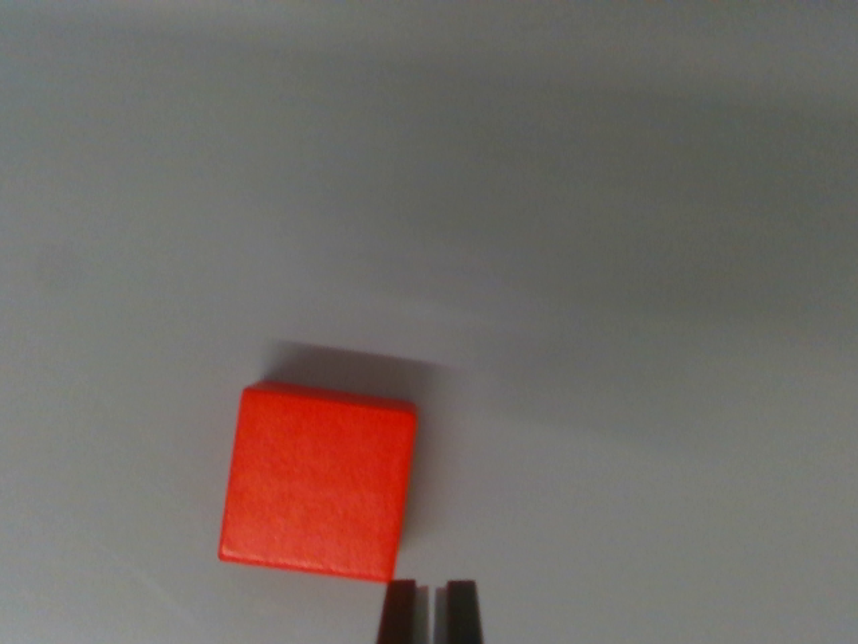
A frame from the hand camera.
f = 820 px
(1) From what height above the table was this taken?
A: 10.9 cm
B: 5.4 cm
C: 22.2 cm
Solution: C
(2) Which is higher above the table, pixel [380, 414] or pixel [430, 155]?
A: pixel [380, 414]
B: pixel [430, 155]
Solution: A
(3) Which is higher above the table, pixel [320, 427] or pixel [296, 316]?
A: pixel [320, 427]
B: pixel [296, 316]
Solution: A
